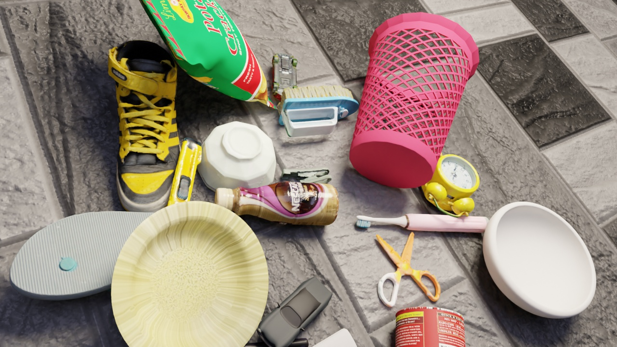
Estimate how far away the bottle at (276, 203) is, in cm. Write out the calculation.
Edges: (214, 198), (338, 206)
Actual size parallel to the image plane ≈ 17.1 cm
Size in the image = √((338 − 214)² + (206 − 198)²) = 124 px
Focal length ≈ 440 px
Depth = focal length × actual size ÷ size in the image = 440 × 17.1 ÷ 124 = 60.7 cm
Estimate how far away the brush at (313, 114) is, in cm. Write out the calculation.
Edges: (278, 112), (358, 107)
Actual size parallel to the image plane ≈ 13.0 cm
Size in the image = √((358 − 278)² + (112 − 107)²) = 80 px
Depth = focal length × actual size ÷ size in the image = 440 × 13.0 ÷ 80 = 71.5 cm
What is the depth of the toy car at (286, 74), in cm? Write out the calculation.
Edges: (280, 53), (280, 100)
Actual size parallel to the image plane ≈ 7.8 cm
Size in the image = 100 − 53 = 47 px
Depth = focal length × actual size ÷ size in the image = 440 × 7.8 ÷ 47 = 73.0 cm
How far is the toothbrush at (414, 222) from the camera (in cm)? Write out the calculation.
Edges: (357, 220), (487, 224)
Actual size parallel to the image plane ≈ 20.1 cm
Size in the image = √((487 − 357)² + (224 − 220)²) = 130 px
Depth = focal length × actual size ÷ size in the image = 440 × 20.1 ÷ 130 = 68.0 cm
